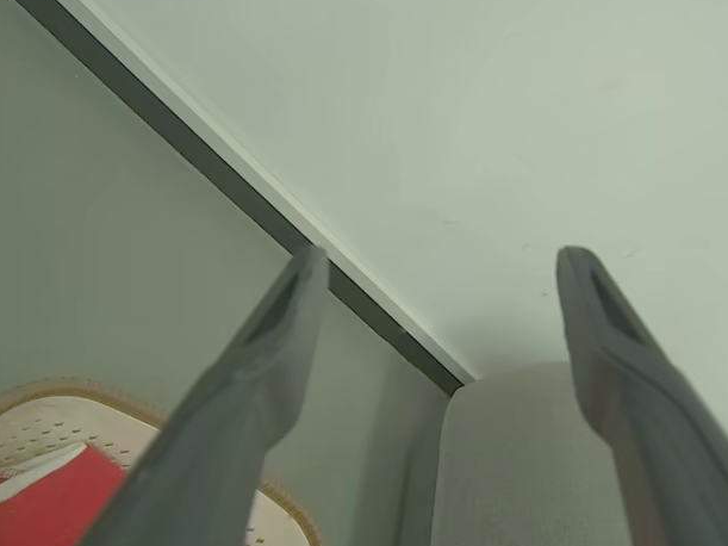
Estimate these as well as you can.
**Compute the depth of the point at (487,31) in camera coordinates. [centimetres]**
56.8 cm

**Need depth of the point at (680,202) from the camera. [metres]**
0.653 m

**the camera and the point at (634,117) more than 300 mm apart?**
Yes

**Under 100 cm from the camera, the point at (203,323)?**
Yes

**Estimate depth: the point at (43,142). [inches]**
23.8 in

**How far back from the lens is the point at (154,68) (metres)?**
0.654 m

